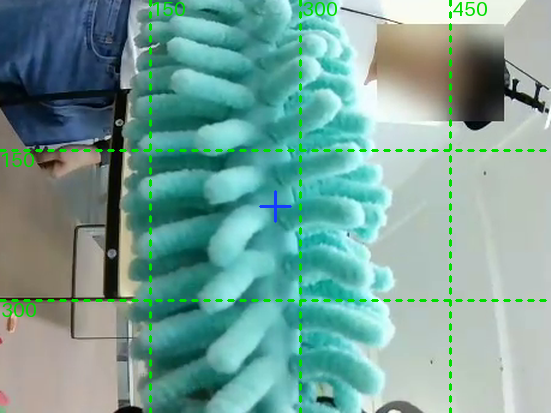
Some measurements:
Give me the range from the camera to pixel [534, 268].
roughly 194 cm

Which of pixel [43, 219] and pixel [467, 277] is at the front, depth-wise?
pixel [43, 219]

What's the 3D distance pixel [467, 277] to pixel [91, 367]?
roughly 233 cm

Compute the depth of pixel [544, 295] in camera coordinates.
roughly 185 cm

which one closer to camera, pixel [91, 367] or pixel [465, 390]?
pixel [91, 367]

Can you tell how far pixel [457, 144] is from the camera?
roughly 263 cm

